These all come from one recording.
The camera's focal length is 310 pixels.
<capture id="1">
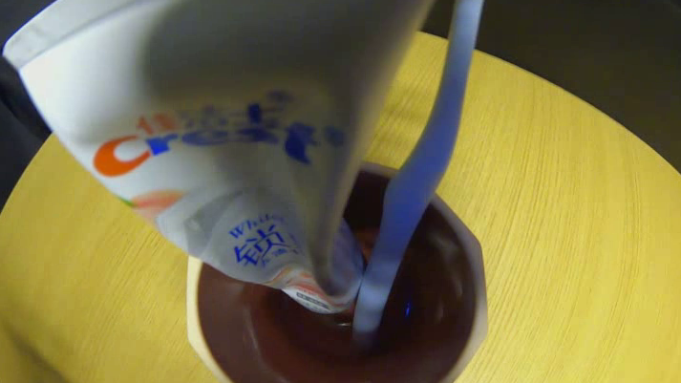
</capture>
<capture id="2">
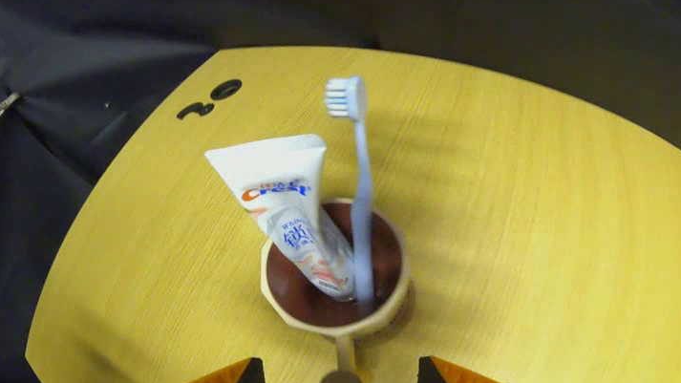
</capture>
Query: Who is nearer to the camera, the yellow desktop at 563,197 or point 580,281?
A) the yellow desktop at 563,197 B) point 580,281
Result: B) point 580,281
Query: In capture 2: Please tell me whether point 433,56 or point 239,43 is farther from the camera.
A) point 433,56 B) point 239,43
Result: B) point 239,43
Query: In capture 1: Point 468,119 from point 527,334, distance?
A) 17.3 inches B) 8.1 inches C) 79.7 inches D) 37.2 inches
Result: B) 8.1 inches
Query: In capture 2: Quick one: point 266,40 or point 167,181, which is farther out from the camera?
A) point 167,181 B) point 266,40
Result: B) point 266,40
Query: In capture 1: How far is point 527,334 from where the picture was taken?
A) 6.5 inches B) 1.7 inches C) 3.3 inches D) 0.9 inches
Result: A) 6.5 inches
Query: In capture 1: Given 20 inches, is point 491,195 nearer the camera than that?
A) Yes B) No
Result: A) Yes
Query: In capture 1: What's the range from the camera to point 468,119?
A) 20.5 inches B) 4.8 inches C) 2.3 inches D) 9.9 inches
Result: D) 9.9 inches
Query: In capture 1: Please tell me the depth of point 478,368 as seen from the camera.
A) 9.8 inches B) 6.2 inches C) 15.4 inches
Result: B) 6.2 inches
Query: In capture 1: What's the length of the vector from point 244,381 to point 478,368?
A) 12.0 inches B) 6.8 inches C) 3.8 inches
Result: B) 6.8 inches
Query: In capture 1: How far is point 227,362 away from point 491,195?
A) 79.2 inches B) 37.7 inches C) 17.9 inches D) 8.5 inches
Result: D) 8.5 inches
